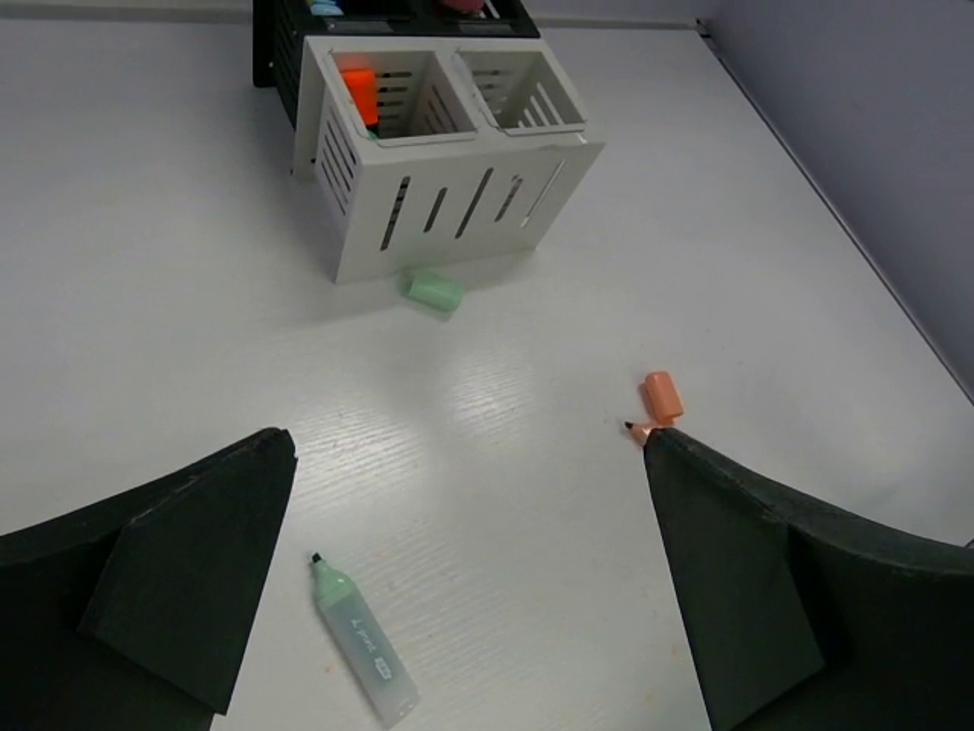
Taken left-right from the claw, the orange highlighter located at 664,402 is located 14.8 cm right.
Relative to my fingers, the green highlighter located at 362,643 is on my left.
In the pointing direction, the distance still to close between the jaws and the orange cap located at 359,79 is 31.1 cm.
Counting only the direction the gripper points, the orange highlighter located at 664,402 is ahead of the jaw tips by 20.6 cm.
